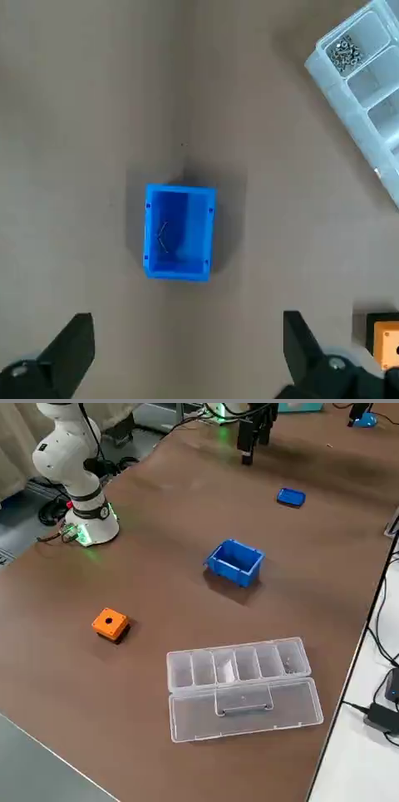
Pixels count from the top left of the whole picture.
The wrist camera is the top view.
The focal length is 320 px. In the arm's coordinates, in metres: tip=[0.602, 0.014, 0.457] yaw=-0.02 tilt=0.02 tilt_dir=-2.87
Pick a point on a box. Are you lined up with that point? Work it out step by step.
Box: pixel (149, 241)
Going straight down, the gripper lands at: (209, 206)
Error right in the picture ≈ -0.101 m
Error up in the picture ≈ -0.059 m
Picture right, in the arm's axes = (cos(yaw), sin(yaw)) = (cos(-0.02), sin(-0.02)) = (1.000, -0.020)
Picture up, in the arm's axes = (-sin(yaw), cos(yaw)) = (0.020, 1.000)
Move = error right * picture right + error up * picture up = -0.101 * (1.000, -0.020) + (-0.059) * (0.020, 1.000) = (-0.102, -0.057) m
Target = tip + move = (0.602, 0.014) + (-0.102, -0.057) = (0.500, -0.043) m
Distance to move = sqrt((-0.102)^2 + (-0.057)^2) = 0.117 m
Lined up (within 0.02 m)? 0.117 >= 0.02, so no
